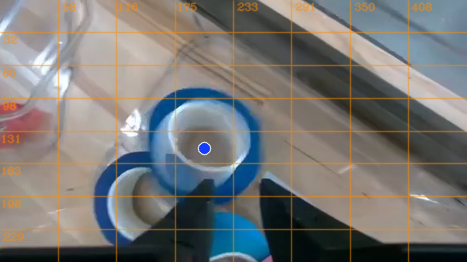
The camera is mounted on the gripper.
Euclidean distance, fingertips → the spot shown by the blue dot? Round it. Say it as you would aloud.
Seven centimetres
